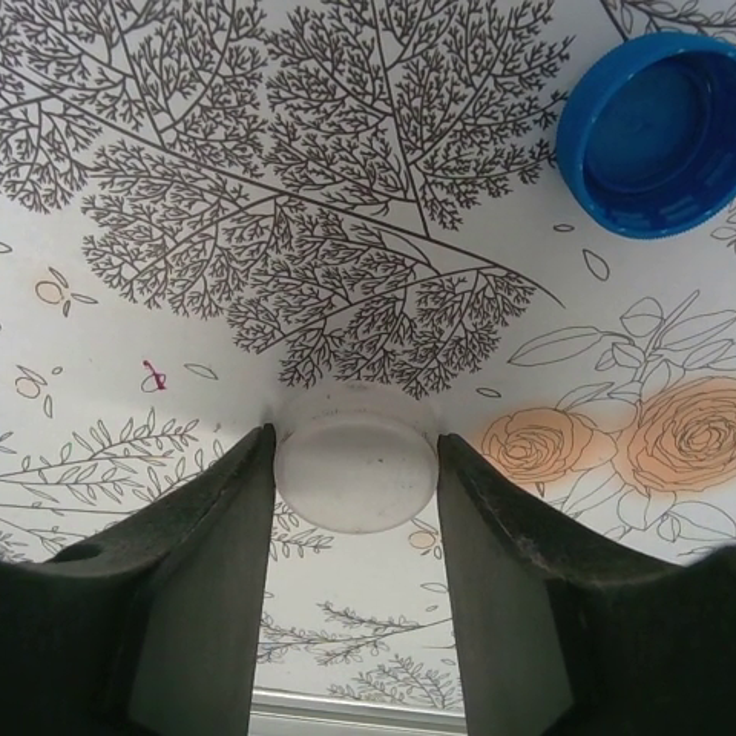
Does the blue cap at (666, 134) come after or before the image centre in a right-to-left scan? before
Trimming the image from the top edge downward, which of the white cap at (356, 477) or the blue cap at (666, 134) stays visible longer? the white cap
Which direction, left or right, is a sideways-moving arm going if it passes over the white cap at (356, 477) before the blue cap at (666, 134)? right
